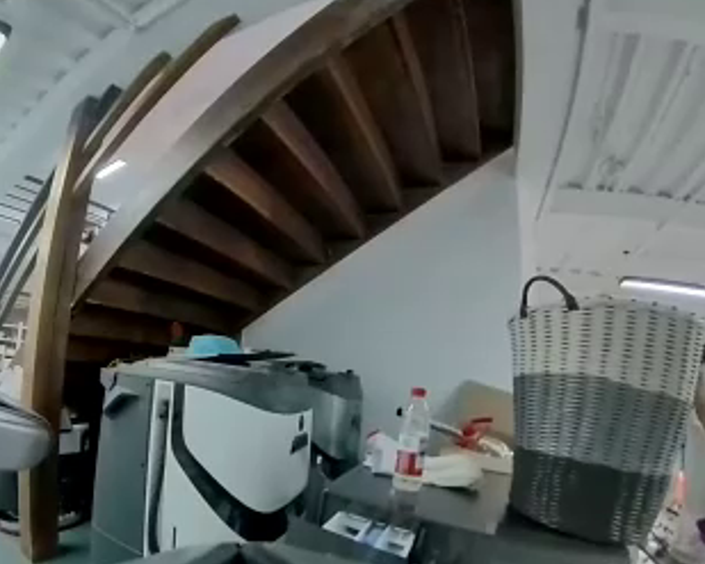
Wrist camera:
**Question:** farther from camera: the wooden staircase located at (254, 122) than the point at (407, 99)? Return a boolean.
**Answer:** False

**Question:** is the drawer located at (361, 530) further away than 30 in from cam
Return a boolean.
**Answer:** False

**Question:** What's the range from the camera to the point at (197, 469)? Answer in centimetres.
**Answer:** Close to 74.5 cm.

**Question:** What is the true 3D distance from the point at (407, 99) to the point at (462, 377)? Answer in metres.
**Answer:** Just about 1.437 m.

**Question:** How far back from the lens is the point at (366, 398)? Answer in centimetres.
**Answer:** Around 205.7 cm.

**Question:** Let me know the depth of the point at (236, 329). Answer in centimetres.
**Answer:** I'd estimate 232.5 cm.

